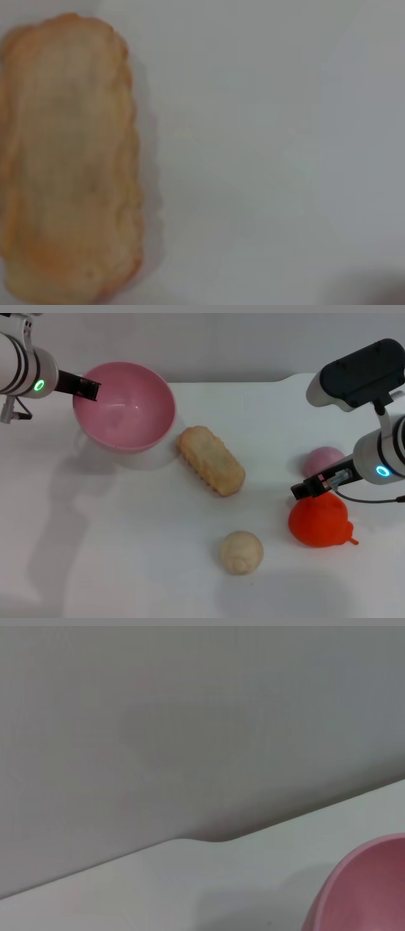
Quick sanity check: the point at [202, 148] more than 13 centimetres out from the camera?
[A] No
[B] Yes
B

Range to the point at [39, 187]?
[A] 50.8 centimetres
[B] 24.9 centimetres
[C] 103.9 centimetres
B

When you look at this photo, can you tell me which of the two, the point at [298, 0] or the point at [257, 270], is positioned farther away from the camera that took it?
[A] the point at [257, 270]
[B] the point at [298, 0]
B

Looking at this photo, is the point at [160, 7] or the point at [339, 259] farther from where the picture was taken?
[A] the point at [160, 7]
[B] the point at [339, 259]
A

